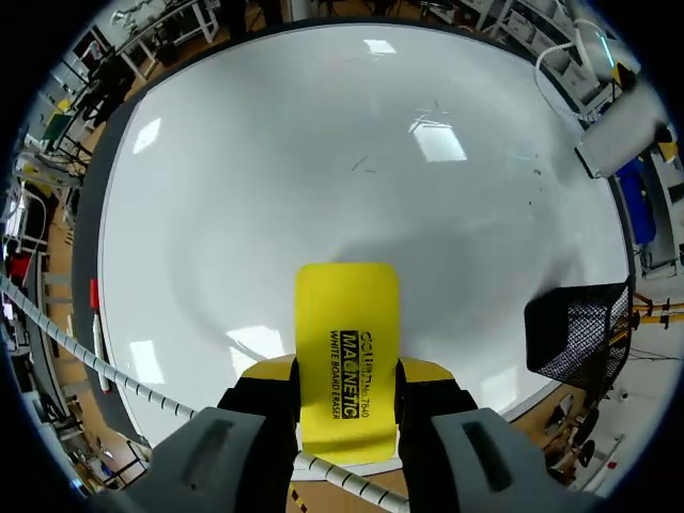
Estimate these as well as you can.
What is the distance between the camera and the eraser at (344, 310)? Report lengths in centimetres. No need to be exact.
=> ~10 centimeters.
Which one is more in the foreground, the surface at (223, 98) or the surface at (307, 363)?
=> The surface at (307, 363).
For the log: distance between the eraser at (344, 310) and the surface at (307, 363)? Report lengths in centimetres. No need to be exact.
=> ~3 centimeters.
What's the depth to the surface at (372, 135)? Report lengths in centimetres. No need to be exact.
=> ~18 centimeters.
